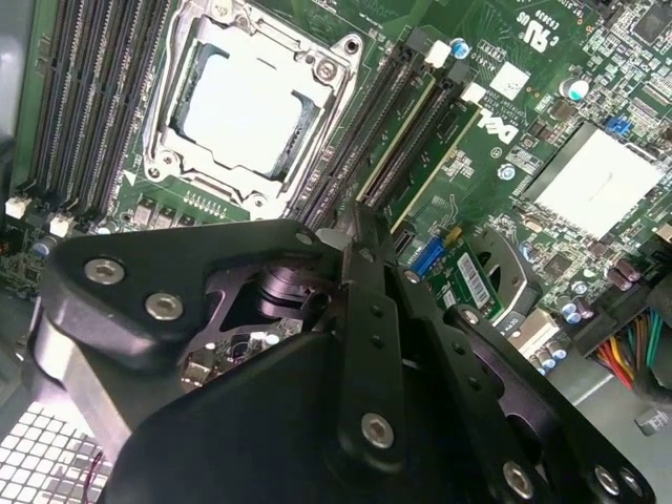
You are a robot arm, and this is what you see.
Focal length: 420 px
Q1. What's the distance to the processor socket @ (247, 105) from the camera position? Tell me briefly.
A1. Maybe 178 mm.

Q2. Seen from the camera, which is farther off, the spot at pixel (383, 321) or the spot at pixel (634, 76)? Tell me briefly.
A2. the spot at pixel (634, 76)

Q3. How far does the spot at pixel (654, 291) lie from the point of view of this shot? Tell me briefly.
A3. Looks like 203 mm.

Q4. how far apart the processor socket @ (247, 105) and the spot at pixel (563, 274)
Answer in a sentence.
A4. My estimate is 190 mm.

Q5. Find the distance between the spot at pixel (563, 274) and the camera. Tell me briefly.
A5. Close to 231 mm.

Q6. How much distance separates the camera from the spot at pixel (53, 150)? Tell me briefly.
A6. About 195 mm from the camera.

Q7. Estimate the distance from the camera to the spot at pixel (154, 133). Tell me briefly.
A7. Depth: 188 mm.

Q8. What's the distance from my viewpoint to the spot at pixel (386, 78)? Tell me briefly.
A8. Roughly 176 mm.

